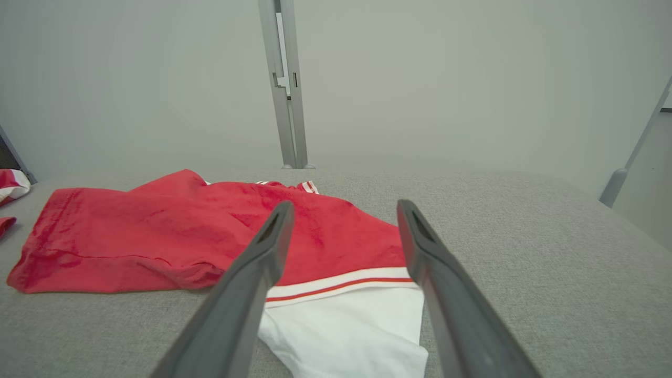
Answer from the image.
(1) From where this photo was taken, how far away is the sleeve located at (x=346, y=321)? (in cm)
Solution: 20.0
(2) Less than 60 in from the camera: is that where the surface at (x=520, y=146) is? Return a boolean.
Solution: true
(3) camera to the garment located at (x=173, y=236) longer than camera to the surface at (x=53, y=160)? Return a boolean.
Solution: false
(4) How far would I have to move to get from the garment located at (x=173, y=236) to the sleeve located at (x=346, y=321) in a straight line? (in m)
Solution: 0.193
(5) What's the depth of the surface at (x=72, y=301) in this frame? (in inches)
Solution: 9.3
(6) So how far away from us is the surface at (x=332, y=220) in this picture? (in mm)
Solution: 284
